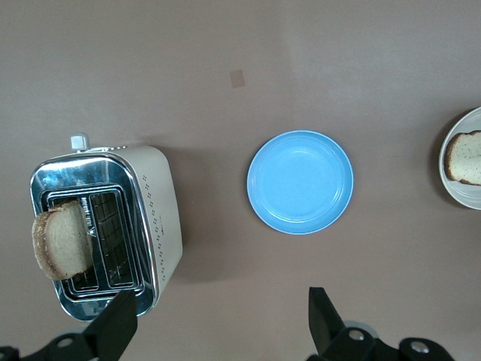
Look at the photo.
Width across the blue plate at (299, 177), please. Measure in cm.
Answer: About 19.8 cm
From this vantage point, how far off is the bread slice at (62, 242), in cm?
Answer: About 38.0 cm
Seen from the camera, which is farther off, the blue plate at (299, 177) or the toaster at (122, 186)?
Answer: The blue plate
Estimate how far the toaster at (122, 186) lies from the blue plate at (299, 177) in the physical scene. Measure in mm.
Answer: About 318 mm
